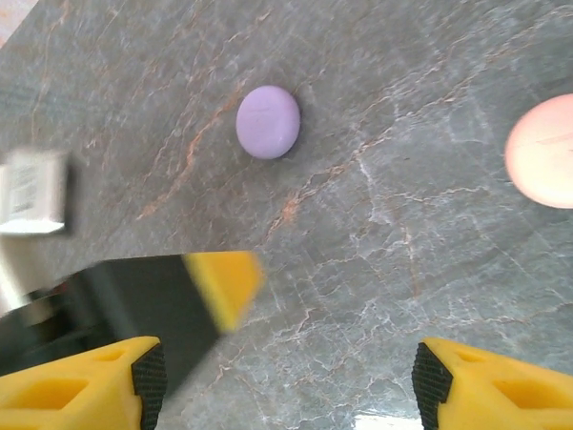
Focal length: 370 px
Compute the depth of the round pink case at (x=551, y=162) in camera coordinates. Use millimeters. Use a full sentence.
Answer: The camera is separated from the round pink case at (x=551, y=162) by 158 millimeters.
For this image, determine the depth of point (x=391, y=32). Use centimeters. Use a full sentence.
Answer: The distance from the camera to point (x=391, y=32) is 21.7 centimeters.
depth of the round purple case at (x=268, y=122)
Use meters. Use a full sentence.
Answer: From where the picture was taken, the round purple case at (x=268, y=122) is about 0.246 meters away.
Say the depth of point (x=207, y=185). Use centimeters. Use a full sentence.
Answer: Looking through the camera, point (x=207, y=185) is about 31.2 centimeters away.
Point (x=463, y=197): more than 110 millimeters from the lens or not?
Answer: Yes
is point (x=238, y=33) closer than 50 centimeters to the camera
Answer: Yes
